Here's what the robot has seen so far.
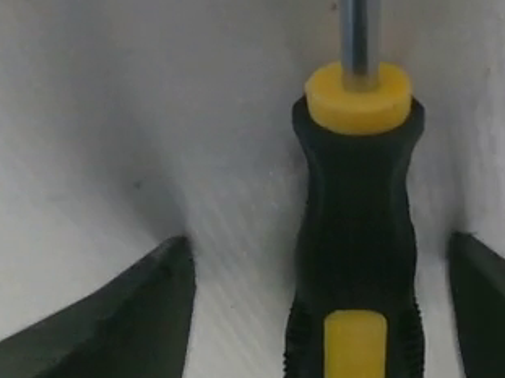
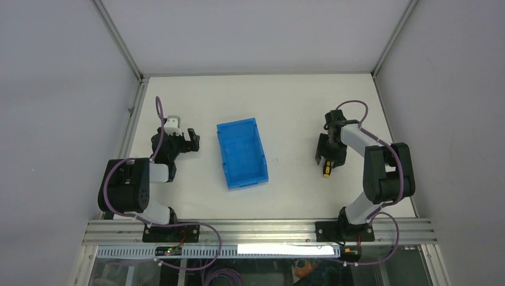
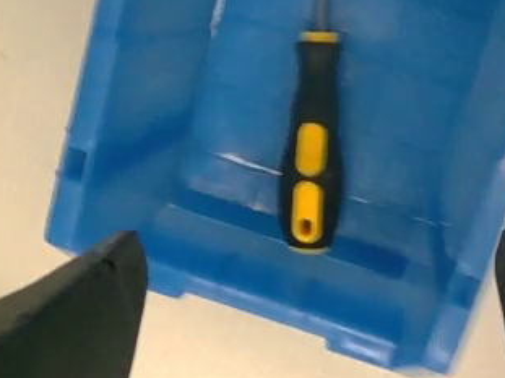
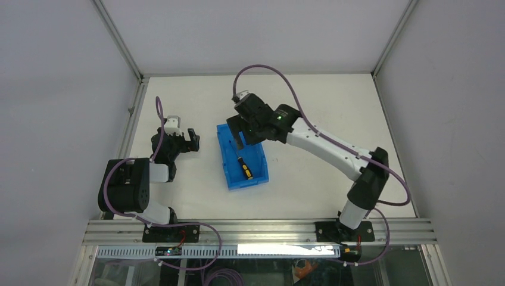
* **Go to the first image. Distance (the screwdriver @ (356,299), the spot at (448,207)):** 3 cm
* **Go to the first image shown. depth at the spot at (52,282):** 17 cm
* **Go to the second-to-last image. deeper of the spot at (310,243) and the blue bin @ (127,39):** the spot at (310,243)
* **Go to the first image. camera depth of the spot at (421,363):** 15 cm
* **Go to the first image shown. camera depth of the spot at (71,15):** 12 cm
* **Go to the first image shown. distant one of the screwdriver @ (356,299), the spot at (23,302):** the spot at (23,302)
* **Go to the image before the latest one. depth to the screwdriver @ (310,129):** 33 cm
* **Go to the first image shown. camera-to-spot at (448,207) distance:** 14 cm
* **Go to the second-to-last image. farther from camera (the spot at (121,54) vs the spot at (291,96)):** the spot at (291,96)
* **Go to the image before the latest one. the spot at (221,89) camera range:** 35 cm
